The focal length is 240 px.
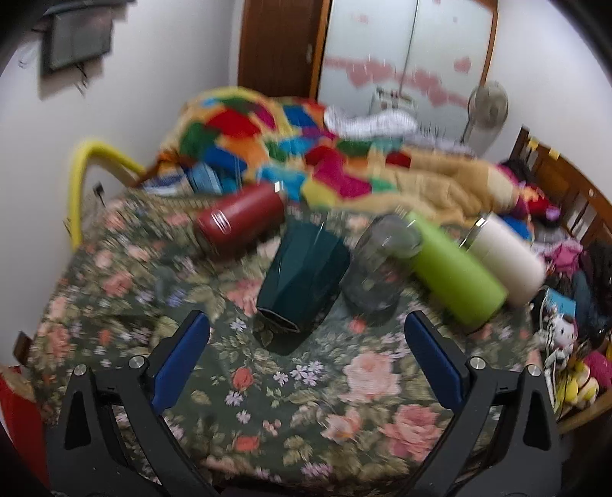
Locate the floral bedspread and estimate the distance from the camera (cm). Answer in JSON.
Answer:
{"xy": [344, 420], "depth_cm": 16.0}

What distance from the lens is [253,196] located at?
0.269 m

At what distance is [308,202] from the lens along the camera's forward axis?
51.1cm

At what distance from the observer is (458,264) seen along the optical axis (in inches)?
8.69

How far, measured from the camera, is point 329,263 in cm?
20.6

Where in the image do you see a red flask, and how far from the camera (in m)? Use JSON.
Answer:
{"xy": [241, 219], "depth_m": 0.253}

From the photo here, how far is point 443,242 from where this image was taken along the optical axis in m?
0.238

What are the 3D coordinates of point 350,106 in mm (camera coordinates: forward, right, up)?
(1780, 385, 1221)

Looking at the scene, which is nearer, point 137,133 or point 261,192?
point 261,192

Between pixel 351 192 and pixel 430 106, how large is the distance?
1854 millimetres

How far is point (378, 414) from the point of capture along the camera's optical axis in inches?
6.45

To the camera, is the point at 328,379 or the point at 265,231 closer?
the point at 328,379

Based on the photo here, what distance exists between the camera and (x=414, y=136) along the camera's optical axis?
72.2 cm

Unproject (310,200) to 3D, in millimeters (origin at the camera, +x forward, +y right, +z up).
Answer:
(511, 9, 101)

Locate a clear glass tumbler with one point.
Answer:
(378, 273)

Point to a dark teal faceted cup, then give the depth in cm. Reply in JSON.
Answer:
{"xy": [304, 283], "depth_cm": 19.4}

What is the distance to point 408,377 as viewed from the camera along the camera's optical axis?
0.189 meters

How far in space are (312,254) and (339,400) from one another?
134 millimetres

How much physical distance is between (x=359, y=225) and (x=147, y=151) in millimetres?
1540

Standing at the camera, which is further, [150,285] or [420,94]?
[420,94]

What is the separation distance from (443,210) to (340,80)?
1.697 meters
